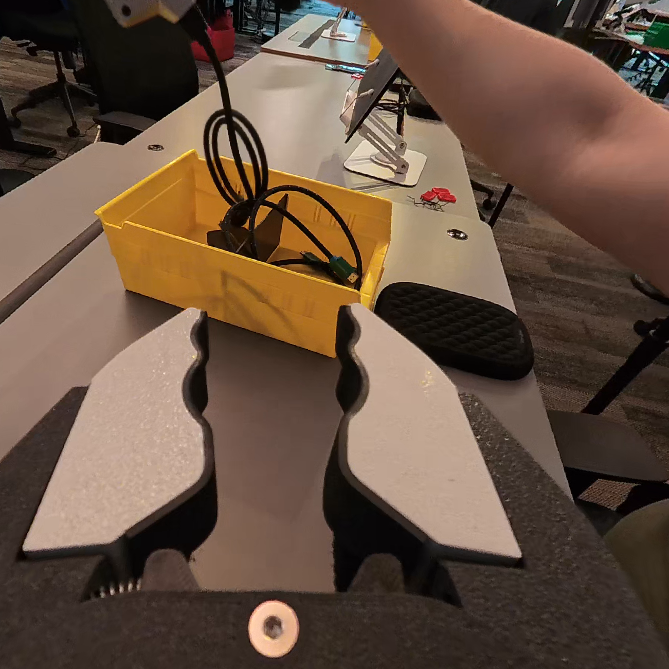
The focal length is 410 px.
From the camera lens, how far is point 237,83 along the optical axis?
130.3 cm

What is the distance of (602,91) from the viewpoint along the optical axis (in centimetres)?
35.3

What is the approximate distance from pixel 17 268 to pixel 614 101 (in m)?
0.612

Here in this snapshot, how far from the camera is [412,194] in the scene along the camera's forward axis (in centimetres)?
90.7

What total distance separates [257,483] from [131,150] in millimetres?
716

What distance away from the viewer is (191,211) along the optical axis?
578 millimetres

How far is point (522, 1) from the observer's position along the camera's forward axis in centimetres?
173.7

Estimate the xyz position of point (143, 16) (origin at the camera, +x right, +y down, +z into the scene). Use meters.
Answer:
(-0.171, -0.279, 0.345)

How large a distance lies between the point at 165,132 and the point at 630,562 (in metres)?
1.078

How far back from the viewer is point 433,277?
0.620 m

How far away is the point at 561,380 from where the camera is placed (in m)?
1.633

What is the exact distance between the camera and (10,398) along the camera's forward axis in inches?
13.12

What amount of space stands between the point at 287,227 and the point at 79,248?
0.919 ft

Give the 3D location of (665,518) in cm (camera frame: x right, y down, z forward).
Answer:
(31.7, 18.0, 45.6)

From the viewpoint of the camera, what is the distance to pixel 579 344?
5.958ft

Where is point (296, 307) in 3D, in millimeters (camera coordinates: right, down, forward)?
(-43, -28, 417)
